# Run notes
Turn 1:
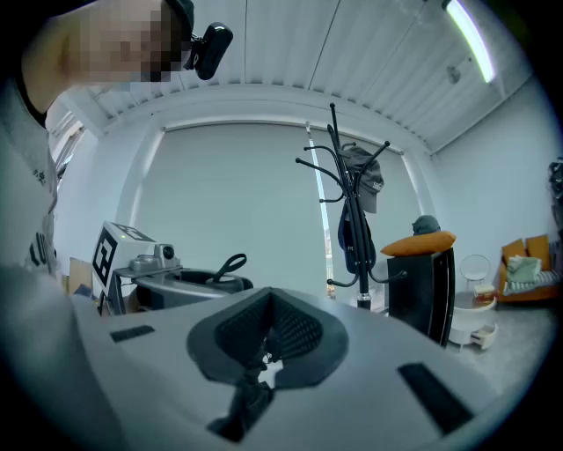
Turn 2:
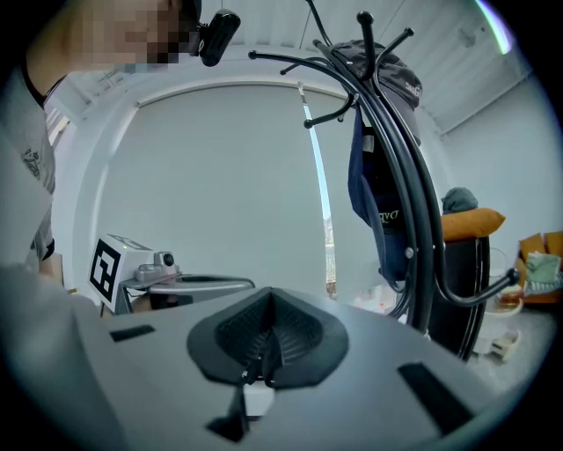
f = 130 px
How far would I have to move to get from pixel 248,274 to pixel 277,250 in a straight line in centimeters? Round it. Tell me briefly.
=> Going straight from pixel 248,274 to pixel 277,250 covers 20 cm.
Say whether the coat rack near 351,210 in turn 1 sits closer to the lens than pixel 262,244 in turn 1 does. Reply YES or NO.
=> YES.
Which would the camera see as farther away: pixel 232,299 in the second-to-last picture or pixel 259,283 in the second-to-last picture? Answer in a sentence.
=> Out of pixel 232,299 in the second-to-last picture and pixel 259,283 in the second-to-last picture, the one further from the camera is pixel 259,283 in the second-to-last picture.
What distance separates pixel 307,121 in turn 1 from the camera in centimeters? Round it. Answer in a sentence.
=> Measured from the camera, pixel 307,121 in turn 1 is 131 cm away.
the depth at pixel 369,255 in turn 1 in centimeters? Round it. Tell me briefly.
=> Pixel 369,255 in turn 1 sits 39 cm from the camera.
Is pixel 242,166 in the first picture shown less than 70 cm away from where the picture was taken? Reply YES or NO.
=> NO.
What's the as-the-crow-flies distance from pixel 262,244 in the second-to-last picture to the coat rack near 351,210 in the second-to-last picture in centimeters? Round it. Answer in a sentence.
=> The Euclidean distance from pixel 262,244 in the second-to-last picture to the coat rack near 351,210 in the second-to-last picture measures 69 cm.
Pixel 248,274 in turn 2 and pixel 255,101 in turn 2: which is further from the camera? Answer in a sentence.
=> Seen from the camera, of pixel 248,274 in turn 2 and pixel 255,101 in turn 2 the further one is pixel 255,101 in turn 2.
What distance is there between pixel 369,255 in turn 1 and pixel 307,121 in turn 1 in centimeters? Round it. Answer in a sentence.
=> Pixel 369,255 in turn 1 and pixel 307,121 in turn 1 sit about 160 cm from each other.
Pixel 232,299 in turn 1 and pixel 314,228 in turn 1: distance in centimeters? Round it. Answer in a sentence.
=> distance from pixel 232,299 in turn 1 to pixel 314,228 in turn 1 is roughly 103 cm
